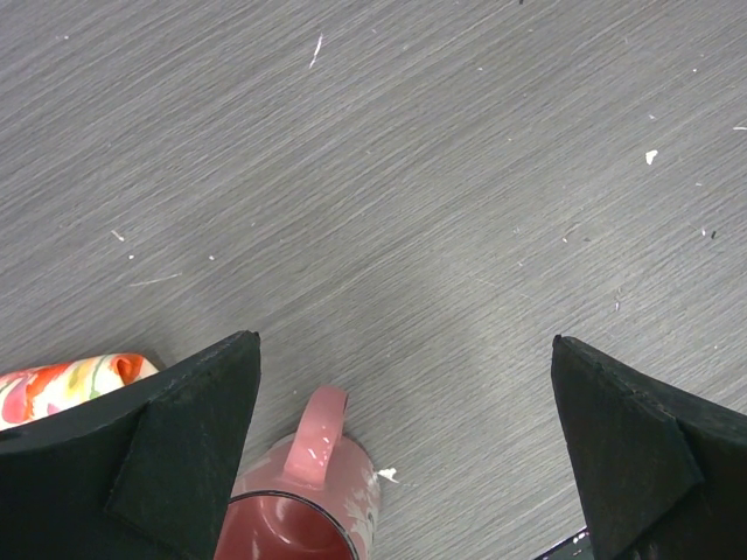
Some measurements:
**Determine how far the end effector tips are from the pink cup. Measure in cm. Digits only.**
24.4

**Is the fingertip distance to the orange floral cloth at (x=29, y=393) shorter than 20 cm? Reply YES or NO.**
NO

